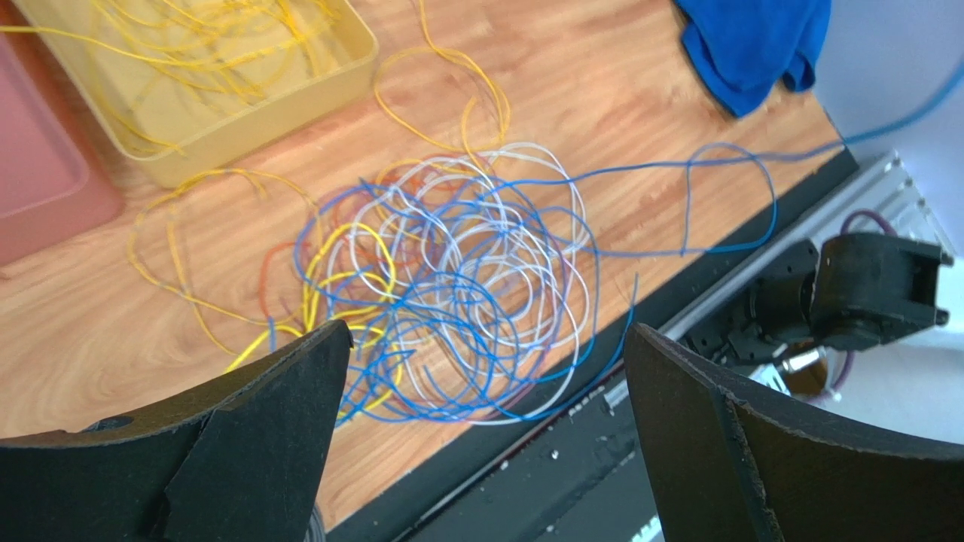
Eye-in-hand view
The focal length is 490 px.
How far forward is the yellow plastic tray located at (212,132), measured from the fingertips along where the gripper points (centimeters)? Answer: To be level with the yellow plastic tray, the gripper must still advance 19 cm.
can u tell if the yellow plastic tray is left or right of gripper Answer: To center on the yellow plastic tray, the arm must translate left.
